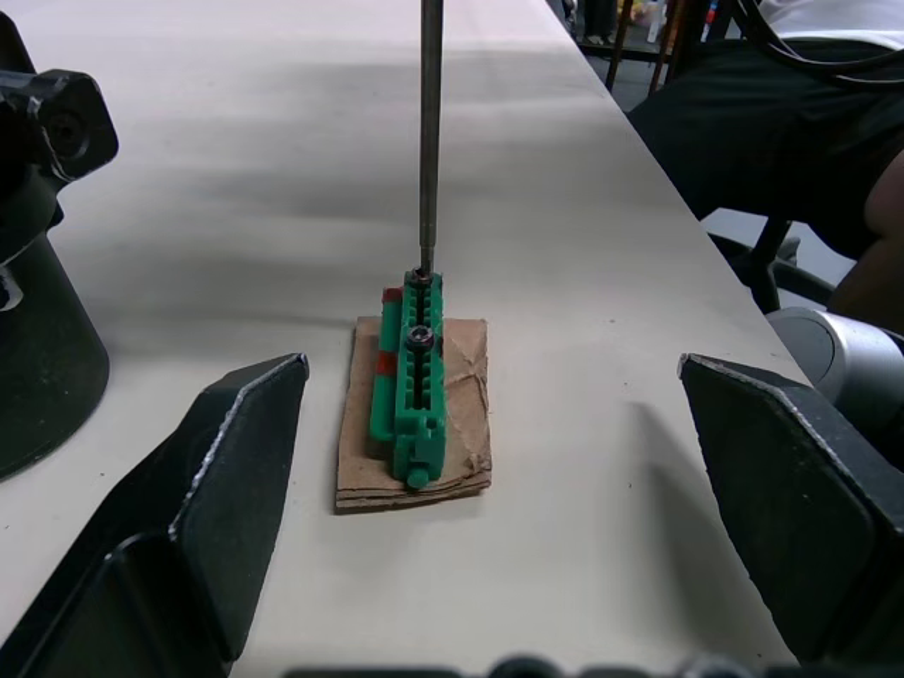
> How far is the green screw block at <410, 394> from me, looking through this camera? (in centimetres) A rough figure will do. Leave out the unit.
10
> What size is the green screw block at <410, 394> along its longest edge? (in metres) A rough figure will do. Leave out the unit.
0.04
